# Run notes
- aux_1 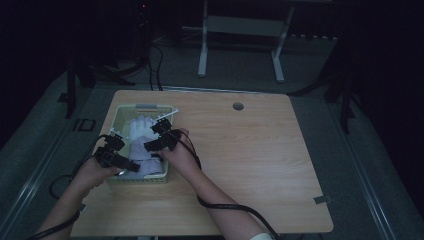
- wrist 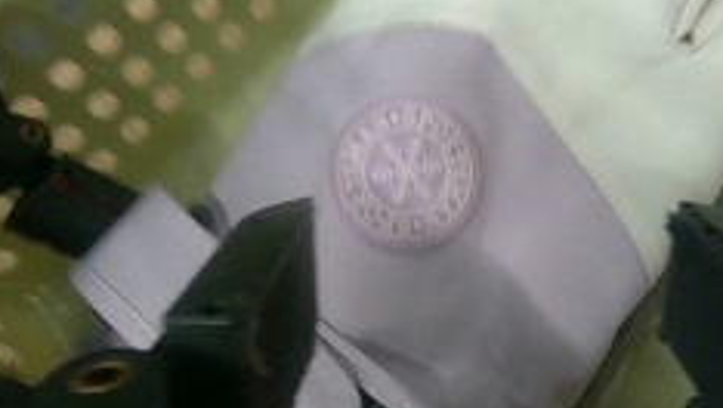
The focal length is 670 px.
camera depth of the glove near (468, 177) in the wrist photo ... 11.4 cm
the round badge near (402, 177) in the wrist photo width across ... 2.5 cm
